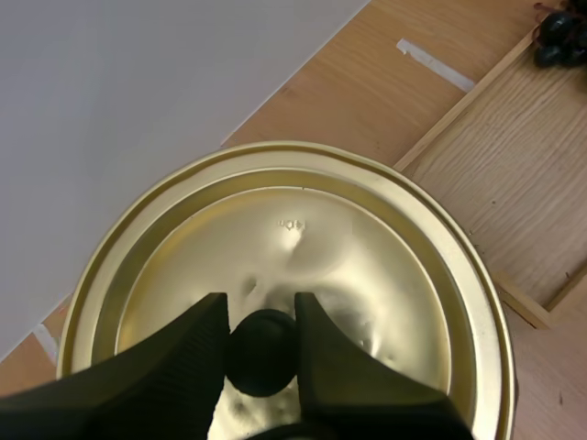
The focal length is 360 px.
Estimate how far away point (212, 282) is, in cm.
14.6
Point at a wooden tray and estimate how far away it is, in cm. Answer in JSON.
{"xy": [502, 160], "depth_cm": 28.8}
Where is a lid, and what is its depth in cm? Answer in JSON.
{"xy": [266, 222], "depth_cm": 14.8}
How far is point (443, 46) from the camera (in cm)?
33.4
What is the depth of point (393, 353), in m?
0.13
